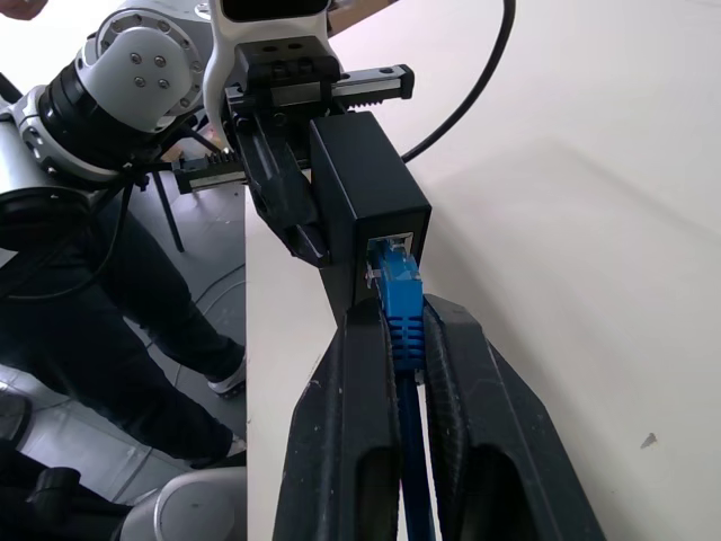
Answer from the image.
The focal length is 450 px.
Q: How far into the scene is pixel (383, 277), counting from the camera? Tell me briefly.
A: The camera sees pixel (383, 277) at a depth of 9.5cm.
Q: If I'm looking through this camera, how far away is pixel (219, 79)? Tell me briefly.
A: In this image, the depth of pixel (219, 79) is roughly 16.1cm.
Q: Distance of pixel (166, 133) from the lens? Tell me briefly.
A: From the viewpoint of this photo, pixel (166, 133) is 24.3cm away.
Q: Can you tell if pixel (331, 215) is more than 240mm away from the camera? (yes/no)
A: No.
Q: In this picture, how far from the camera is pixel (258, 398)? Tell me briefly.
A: The estimated depth of pixel (258, 398) from the camera is 24.5cm.
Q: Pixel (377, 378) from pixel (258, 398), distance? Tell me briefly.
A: The 3D distance between pixel (377, 378) and pixel (258, 398) comes to 19.5cm.
